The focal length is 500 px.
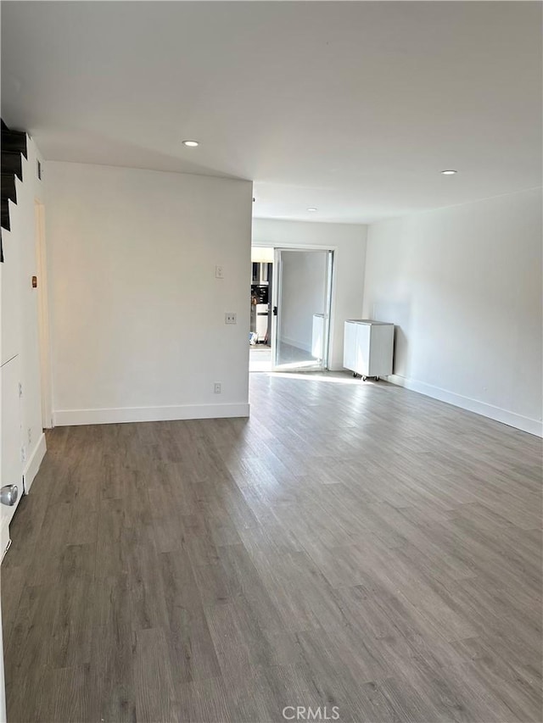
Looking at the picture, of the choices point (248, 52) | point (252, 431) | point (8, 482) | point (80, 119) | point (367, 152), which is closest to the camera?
point (248, 52)

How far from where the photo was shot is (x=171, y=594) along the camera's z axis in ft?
7.47

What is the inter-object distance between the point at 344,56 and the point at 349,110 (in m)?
0.68

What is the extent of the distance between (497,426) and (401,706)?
13.0 feet

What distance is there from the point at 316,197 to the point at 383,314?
2571mm

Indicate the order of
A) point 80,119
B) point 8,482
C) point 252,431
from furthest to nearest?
point 252,431 > point 80,119 > point 8,482

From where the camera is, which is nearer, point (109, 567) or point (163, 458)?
point (109, 567)

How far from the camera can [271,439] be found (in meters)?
4.59

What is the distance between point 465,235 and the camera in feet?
19.2

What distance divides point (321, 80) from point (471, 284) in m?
3.91

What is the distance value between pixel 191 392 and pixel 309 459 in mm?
1601

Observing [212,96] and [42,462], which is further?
[42,462]

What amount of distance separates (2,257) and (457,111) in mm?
2624

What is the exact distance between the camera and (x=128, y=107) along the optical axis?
293 cm

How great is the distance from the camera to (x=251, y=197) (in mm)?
5012

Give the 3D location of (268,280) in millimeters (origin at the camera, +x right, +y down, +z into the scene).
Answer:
(-52, -1422, 8734)

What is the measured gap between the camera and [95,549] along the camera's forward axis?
264cm

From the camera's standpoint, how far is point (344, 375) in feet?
26.2

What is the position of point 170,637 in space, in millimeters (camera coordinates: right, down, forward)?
(-406, 1107, 2002)

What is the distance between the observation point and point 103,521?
296 cm

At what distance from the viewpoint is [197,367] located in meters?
5.07

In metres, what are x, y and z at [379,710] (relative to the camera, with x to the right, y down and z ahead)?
(0.37, 1.18, 1.69)

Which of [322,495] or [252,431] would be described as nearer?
[322,495]
